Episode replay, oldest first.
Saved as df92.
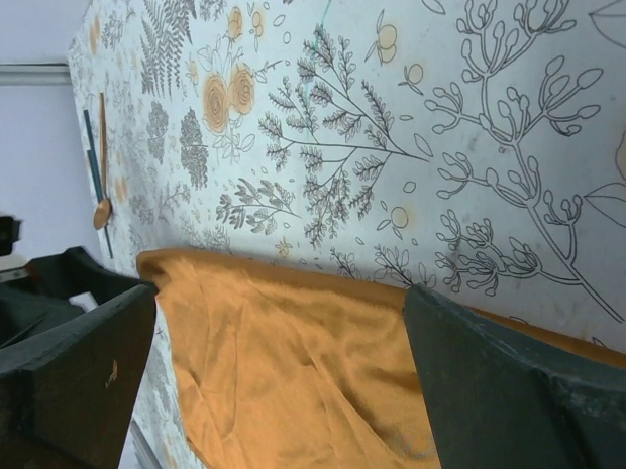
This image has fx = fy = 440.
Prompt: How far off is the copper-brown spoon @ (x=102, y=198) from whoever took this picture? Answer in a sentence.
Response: The camera is separated from the copper-brown spoon @ (x=102, y=198) by 68.7 cm.

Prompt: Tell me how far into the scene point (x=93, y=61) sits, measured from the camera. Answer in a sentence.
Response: The picture puts point (x=93, y=61) at a depth of 57.7 cm.

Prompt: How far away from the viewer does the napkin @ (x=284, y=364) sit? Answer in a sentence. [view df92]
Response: Measured from the camera, the napkin @ (x=284, y=364) is 27.9 cm away.

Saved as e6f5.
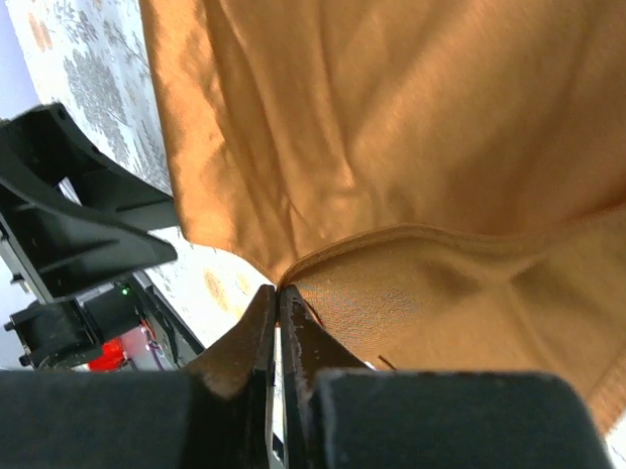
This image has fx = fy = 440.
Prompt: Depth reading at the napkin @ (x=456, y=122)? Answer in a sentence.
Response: The napkin @ (x=456, y=122) has a depth from the camera of 12.6 cm.

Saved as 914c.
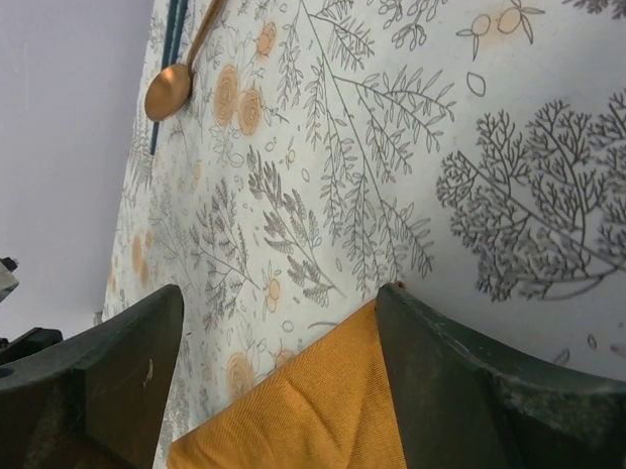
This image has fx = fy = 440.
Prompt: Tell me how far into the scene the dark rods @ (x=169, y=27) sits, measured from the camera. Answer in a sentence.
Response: The depth at the dark rods @ (x=169, y=27) is 37.9 cm.

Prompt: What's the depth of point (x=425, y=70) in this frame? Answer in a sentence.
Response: Point (x=425, y=70) has a depth from the camera of 14.6 cm.

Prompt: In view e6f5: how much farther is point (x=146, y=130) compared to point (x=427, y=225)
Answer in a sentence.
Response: Depth-wise, point (x=146, y=130) exceeds point (x=427, y=225) by 16.9 cm.

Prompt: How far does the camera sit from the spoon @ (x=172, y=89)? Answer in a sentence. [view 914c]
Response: Measured from the camera, the spoon @ (x=172, y=89) is 33.8 cm away.

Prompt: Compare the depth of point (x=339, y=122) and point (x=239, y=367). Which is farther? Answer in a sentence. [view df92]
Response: From the camera's viewpoint, the farther of point (x=339, y=122) and point (x=239, y=367) is point (x=239, y=367).

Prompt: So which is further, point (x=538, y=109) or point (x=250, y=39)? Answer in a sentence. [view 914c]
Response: Of point (x=538, y=109) and point (x=250, y=39), the one farther from the camera is point (x=250, y=39).

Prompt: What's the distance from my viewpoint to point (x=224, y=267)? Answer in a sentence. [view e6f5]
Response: Relative to the camera, point (x=224, y=267) sits at a depth of 30.8 cm.

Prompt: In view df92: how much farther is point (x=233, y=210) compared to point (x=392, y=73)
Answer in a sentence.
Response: The range offset of point (x=233, y=210) beyond point (x=392, y=73) is 13.3 cm.

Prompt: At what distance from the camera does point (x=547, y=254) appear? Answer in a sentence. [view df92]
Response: As far as I can tell, point (x=547, y=254) is 13.5 cm from the camera.

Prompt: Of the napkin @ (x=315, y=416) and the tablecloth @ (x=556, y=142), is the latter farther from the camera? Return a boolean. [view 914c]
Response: false

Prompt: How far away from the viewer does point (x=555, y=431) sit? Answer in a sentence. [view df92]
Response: Along the camera's viewing axis, point (x=555, y=431) is 7.0 cm out.

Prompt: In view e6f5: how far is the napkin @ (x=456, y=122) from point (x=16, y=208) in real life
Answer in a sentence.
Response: The distance separating point (x=16, y=208) and the napkin @ (x=456, y=122) is roughly 22.1 cm.

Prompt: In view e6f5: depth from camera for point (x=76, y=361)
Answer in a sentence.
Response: The depth at point (x=76, y=361) is 50.3 cm.

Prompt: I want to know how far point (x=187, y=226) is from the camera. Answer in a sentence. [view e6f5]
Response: In camera coordinates, point (x=187, y=226) has a depth of 27.5 cm.

